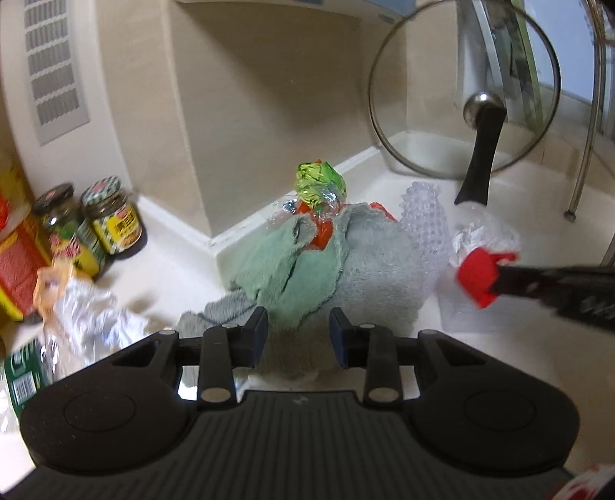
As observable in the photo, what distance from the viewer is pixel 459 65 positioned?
39.9cm

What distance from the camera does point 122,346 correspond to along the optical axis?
0.631 ft

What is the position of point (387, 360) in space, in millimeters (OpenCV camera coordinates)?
(26, 35, 77)

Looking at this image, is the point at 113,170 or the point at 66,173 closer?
the point at 66,173

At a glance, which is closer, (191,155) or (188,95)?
(188,95)

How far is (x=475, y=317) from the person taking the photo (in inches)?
8.74

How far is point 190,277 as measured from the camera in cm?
29.8

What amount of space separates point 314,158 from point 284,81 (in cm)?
10.3

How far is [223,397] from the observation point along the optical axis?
0.198ft

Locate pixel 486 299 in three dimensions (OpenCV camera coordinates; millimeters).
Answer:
(121, 37, 156)

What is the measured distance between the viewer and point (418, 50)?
1.386 ft

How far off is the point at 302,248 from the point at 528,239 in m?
0.328

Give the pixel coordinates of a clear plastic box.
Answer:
[461,315]

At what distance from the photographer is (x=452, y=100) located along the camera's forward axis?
0.439m

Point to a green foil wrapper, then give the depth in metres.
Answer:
(317, 183), 0.256 metres

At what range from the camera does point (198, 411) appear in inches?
2.17

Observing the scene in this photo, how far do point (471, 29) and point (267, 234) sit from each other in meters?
0.527

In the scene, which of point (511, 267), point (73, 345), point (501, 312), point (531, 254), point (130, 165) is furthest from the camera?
point (130, 165)

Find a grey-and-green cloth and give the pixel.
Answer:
(377, 269)

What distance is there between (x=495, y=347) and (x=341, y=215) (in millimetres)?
179
